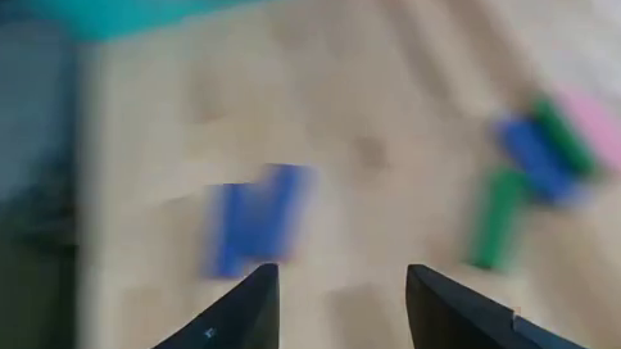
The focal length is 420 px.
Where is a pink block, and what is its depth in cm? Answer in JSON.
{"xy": [603, 131], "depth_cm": 28.9}
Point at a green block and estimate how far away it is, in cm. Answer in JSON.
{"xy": [506, 191], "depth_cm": 28.7}
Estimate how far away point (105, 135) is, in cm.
40.5
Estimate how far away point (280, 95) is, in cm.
38.4
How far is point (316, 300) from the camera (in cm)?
29.4
